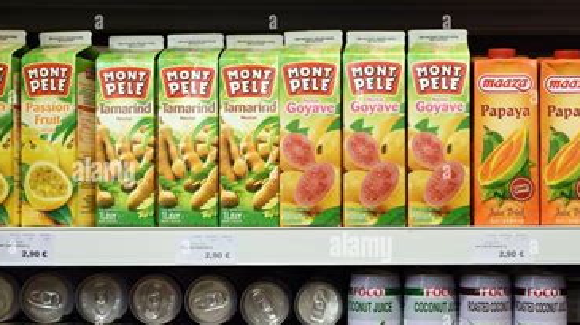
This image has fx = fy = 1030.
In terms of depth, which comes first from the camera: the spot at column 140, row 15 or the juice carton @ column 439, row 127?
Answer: juice carton @ column 439, row 127
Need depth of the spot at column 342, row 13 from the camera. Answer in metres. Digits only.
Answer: 1.40
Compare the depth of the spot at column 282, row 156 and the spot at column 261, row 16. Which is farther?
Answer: spot at column 261, row 16
